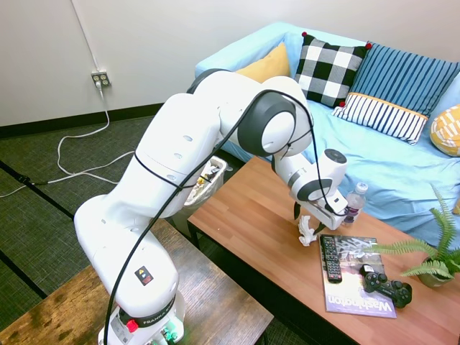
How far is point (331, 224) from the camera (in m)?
0.89
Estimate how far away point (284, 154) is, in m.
0.62
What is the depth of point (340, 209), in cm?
84.3
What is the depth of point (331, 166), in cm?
76.7
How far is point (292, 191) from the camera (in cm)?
79.5
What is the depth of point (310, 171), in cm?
76.8
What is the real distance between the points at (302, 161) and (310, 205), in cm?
20.1
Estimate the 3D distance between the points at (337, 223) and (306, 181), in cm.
20.9
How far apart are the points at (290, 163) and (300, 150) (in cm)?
20.0
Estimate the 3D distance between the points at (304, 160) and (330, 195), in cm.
14.2
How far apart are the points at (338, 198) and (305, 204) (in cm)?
12.3
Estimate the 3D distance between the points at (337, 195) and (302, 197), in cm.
16.3
